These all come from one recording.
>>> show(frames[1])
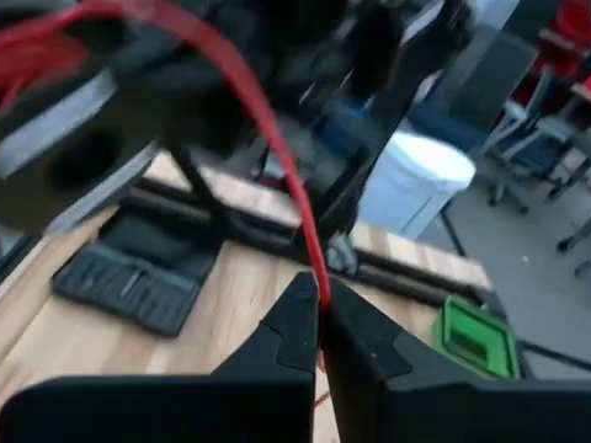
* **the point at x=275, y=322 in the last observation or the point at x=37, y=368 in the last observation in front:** point at x=275, y=322 in the last observation
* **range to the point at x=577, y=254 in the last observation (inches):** 124
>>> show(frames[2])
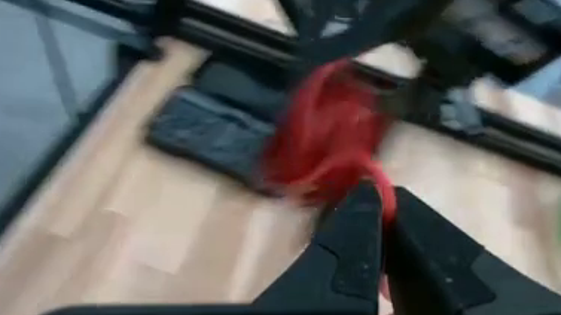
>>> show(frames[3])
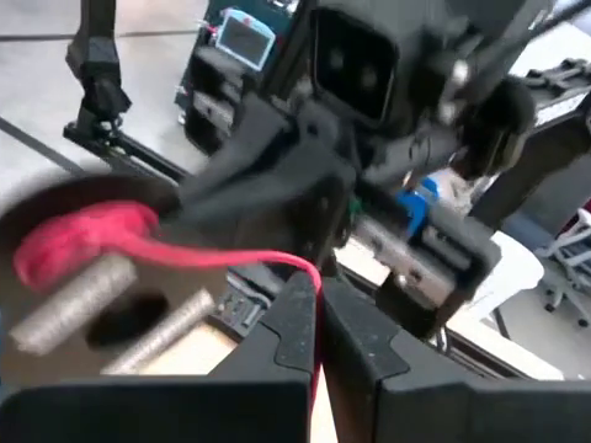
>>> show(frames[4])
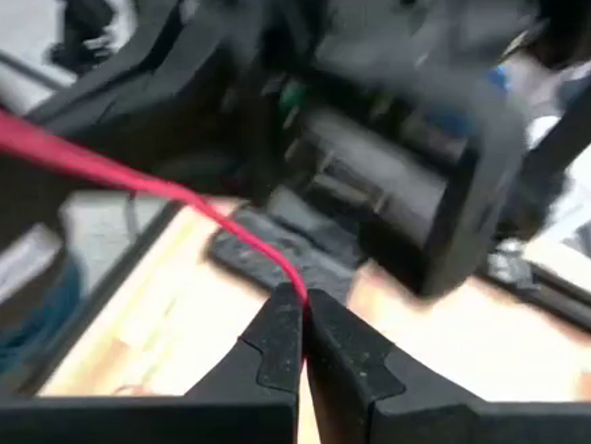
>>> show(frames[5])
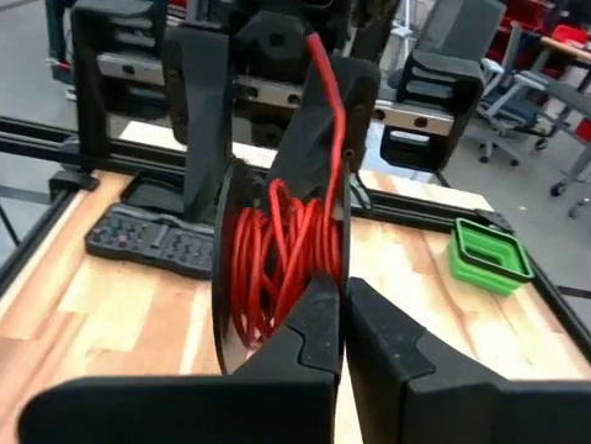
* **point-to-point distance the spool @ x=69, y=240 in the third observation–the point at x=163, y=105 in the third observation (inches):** 106
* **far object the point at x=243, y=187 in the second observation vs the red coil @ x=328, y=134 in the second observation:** point at x=243, y=187 in the second observation
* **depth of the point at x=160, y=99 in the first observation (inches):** 6
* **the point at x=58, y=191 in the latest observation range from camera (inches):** 22
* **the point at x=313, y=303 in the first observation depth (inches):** 3
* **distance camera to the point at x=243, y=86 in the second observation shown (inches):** 24
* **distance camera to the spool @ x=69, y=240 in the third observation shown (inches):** 4
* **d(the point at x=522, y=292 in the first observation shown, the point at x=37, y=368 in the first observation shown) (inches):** 103
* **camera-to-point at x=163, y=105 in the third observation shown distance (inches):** 101
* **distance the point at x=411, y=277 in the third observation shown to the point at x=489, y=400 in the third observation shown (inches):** 5
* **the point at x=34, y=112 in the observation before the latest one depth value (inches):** 4
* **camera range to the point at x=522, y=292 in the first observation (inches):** 96
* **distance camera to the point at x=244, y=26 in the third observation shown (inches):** 83
